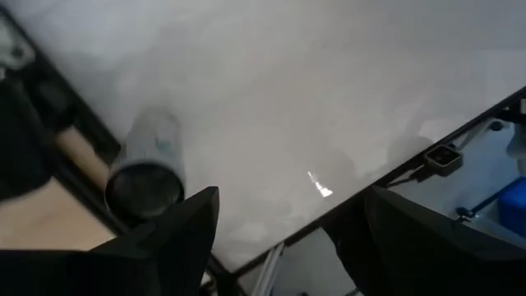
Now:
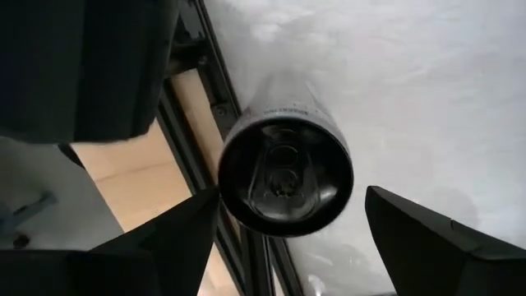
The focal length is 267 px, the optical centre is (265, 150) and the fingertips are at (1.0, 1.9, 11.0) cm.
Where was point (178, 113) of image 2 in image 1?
[68, 163]
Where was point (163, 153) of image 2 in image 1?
[64, 199]
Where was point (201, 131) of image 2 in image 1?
[93, 172]
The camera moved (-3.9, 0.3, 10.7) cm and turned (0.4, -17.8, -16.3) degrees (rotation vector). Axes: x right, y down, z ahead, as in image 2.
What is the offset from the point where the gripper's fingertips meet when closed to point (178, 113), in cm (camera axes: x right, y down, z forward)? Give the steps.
Same point in image 1: (68, 163)
Lens distortion: small
With the camera's turn undone = (68, 163) rotated by (-0.4, 17.8, 16.3) degrees = (177, 126)
Shift in y = 126 − 113 = 13 px
Pixels from centre = 126 − 150 = -24 px
Depth = (focal length × move down − pixels from centre × move ahead) / shift = (267 × 0.3 − (-24) × 10.7) / 13 = (80.1 − (-256.8)) / 13 = 336.9 / 13 = 25.9 cm
Right of the camera = (x − centre x) × depth / focal length = (178 − 265) × 25.9 / 267 = -8.4 cm
Down from the camera = (y − centre y) × depth / focal length = (113 − 150) × 25.9 / 267 = -3.6 cm
From the fingertips = (right, down, depth) − fingertips = (-8.4, -3.6, 25.9) − (1.0, 1.9, 11.0) = (-9.4, -5.5, 14.9) cm
Is that point where the fingertips would close? no
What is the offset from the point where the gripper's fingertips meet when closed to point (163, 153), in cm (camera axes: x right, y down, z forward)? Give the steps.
Same point in image 1: (64, 199)
Lens distortion: small
With the camera's turn undone = (64, 199) rotated by (-0.4, 17.8, 16.3) degrees = (167, 154)
Shift in x = 167 − 163 = 4 px, too small to triangulate
Depth by eye ≈ 27.8 cm
Right of the camera = (x − centre x) × depth / focal length = (163 − 265) × 27.8 / 267 = -10.6 cm
Down from the camera = (y − centre y) × depth / focal length = (153 − 150) × 27.8 / 267 = 0.3 cm
From the fingertips = (right, down, depth) − fingertips = (-10.6, 0.3, 27.8) − (1.0, 1.9, 11.0) = (-11.6, -1.6, 16.8) cm
Is that point where the fingertips would close? no
